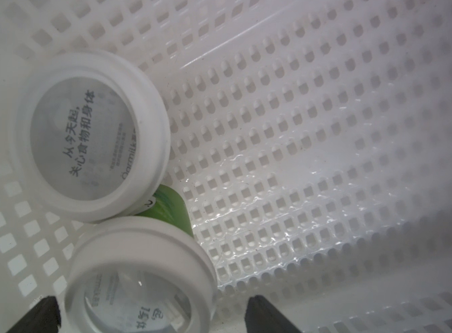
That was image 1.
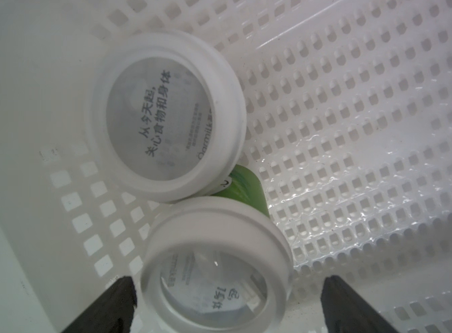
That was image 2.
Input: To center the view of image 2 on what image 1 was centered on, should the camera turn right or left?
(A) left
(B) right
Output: (B) right
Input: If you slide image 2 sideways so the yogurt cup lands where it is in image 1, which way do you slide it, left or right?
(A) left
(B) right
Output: (A) left
